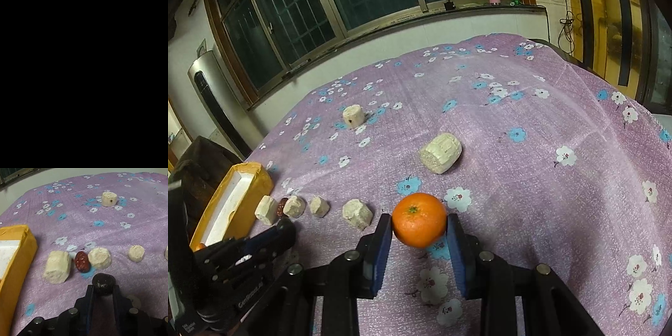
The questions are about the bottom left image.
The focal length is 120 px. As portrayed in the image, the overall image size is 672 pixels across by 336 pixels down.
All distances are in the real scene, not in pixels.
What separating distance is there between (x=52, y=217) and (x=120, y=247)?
177mm

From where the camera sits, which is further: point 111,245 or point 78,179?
point 78,179

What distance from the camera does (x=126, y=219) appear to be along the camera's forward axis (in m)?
0.205

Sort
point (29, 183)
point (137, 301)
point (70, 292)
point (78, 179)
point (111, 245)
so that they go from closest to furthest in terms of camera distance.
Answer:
point (137, 301) < point (70, 292) < point (111, 245) < point (78, 179) < point (29, 183)

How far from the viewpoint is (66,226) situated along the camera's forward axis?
0.219 metres

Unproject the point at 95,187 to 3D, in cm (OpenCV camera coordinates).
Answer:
(3.0, -21.9, 35.9)

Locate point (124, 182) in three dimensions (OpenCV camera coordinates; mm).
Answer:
(142, -270, 375)

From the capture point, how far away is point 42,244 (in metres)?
0.200

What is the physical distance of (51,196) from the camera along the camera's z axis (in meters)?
0.370

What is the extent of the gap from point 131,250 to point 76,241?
3.35 inches

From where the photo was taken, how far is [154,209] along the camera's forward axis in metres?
0.218

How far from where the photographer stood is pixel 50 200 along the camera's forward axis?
34.5cm

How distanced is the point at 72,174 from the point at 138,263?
3.930ft

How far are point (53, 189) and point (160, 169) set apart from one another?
1.214 metres

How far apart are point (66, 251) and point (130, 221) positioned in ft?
0.416

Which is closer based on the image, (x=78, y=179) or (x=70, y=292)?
(x=70, y=292)

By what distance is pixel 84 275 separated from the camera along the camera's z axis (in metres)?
0.142

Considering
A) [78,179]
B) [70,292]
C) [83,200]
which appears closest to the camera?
[70,292]

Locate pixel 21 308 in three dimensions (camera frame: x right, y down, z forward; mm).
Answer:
(-84, 69, 124)

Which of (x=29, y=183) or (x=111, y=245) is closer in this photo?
(x=111, y=245)

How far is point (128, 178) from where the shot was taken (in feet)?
1.284

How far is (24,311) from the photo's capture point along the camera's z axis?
0.121m

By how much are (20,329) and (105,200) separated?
10.85 inches
